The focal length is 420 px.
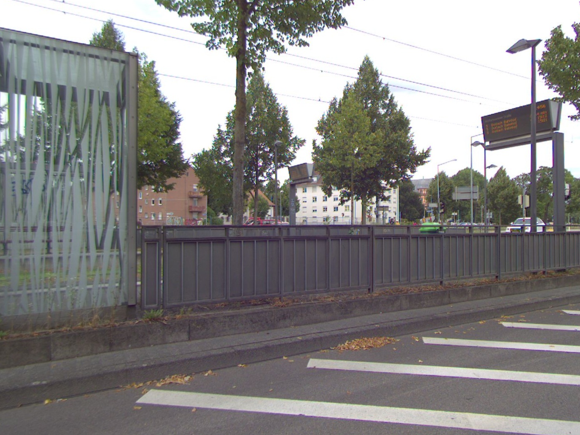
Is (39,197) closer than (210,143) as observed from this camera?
Yes

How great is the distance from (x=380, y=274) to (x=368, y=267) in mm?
273

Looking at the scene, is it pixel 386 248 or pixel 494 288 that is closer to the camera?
pixel 386 248

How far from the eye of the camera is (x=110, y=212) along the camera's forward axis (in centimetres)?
431

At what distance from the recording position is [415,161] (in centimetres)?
3658

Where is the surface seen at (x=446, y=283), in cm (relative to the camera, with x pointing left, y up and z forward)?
(-254, -103, 663)

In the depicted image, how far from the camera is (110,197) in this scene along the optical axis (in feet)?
14.3

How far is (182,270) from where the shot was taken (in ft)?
15.4

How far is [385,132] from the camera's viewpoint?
3211 cm

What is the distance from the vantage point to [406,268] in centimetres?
622

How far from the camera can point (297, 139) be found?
3022 centimetres

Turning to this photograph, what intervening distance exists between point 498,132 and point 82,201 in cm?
879

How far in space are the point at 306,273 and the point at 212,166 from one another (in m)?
23.5

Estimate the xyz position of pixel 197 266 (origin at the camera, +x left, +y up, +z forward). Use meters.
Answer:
(1.03, -0.53, 4.77)

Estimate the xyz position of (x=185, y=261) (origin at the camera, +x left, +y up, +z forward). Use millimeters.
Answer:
(1158, -475, 4724)

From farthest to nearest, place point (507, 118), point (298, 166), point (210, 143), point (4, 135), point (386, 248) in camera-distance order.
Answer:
point (210, 143), point (298, 166), point (507, 118), point (386, 248), point (4, 135)

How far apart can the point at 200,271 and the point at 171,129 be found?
2260 centimetres

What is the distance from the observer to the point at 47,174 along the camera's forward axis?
410 centimetres

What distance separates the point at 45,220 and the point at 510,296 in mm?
6564

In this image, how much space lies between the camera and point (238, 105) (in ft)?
17.9

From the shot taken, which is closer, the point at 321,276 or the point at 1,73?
the point at 1,73

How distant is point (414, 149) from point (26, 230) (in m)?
36.1

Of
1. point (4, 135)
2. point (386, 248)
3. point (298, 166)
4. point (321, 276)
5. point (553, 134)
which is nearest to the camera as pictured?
point (4, 135)
